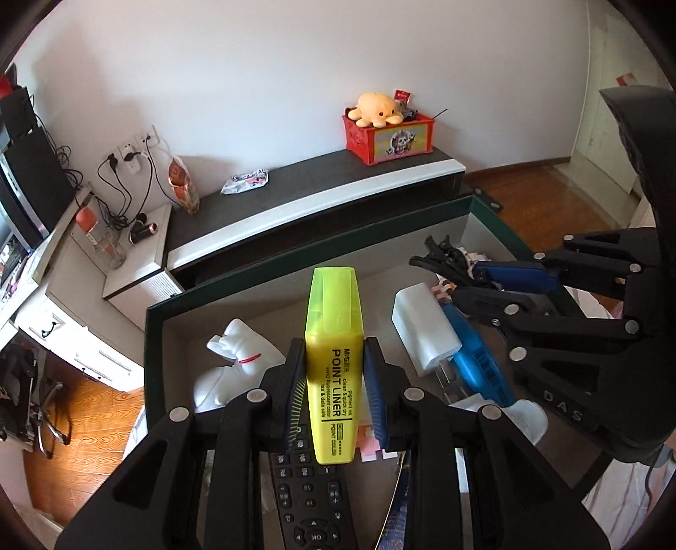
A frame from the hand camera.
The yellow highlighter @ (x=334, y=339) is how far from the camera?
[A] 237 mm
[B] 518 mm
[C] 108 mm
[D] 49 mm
C
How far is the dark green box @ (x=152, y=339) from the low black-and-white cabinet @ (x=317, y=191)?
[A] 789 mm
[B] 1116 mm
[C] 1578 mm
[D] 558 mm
A
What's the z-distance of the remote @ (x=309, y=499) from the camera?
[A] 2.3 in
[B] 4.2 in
B
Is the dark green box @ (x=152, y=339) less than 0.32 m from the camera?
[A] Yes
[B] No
A
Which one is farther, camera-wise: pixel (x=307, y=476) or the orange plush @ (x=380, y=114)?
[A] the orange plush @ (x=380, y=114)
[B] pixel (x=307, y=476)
A
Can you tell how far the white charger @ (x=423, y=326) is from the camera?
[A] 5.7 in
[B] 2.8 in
A
